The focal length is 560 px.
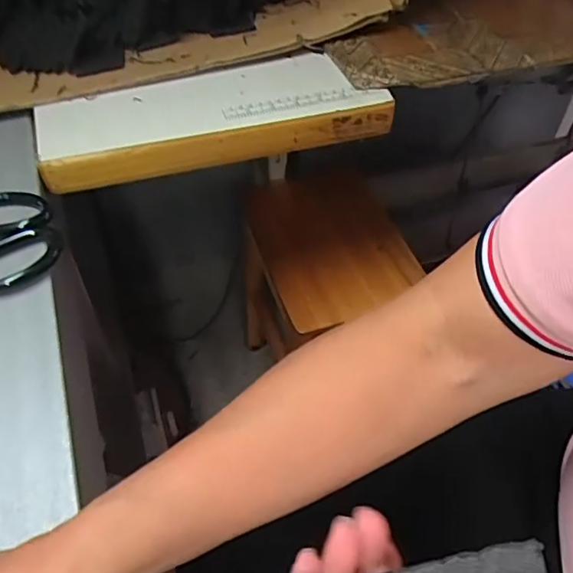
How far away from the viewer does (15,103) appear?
558mm

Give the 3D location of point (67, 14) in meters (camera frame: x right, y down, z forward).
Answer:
(-0.220, -0.273, 0.567)

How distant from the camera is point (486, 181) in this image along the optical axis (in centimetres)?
124.4

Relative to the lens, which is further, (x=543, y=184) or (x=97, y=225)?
(x=97, y=225)

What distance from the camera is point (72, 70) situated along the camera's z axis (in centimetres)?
58.4

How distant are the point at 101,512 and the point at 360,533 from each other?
0.117 metres

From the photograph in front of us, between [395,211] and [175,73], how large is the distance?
87.6cm

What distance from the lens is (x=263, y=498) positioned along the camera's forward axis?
26.7cm

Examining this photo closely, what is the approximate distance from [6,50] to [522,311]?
0.598 meters

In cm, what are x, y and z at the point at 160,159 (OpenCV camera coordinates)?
(-11.8, -11.9, 53.0)

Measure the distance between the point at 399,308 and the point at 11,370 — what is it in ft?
0.850

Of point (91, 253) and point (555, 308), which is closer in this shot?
point (555, 308)

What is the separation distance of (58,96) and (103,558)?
1.523 feet

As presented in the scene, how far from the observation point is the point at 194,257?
1.366 meters

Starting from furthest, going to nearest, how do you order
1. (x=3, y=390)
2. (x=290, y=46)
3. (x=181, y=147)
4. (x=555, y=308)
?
(x=290, y=46), (x=181, y=147), (x=3, y=390), (x=555, y=308)

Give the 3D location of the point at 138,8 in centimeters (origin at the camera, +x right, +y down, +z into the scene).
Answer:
(-15.8, -29.7, 60.3)

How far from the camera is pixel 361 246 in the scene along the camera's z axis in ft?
2.839

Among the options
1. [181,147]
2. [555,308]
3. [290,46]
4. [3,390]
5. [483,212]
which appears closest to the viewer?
[555,308]

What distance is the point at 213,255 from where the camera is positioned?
1.391 meters

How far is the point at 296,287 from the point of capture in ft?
2.735

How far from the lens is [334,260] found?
33.72 inches

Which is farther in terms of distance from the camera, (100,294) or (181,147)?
(100,294)
